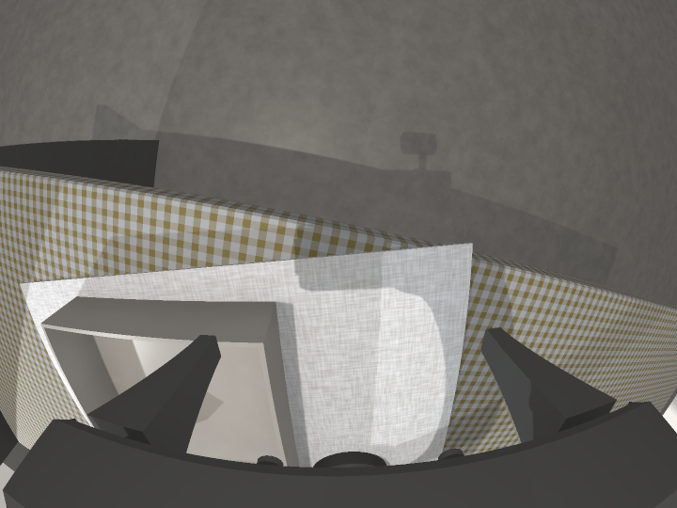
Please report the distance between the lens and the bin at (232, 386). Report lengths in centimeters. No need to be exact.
About 26 centimeters.
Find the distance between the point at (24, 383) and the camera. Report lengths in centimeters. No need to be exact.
Close to 27 centimeters.
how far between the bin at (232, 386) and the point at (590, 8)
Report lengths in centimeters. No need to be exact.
It comes to 184 centimeters.
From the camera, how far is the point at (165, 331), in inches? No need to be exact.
7 inches, roughly.
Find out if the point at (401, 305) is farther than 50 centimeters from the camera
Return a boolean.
false
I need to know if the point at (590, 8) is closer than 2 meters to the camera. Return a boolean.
true
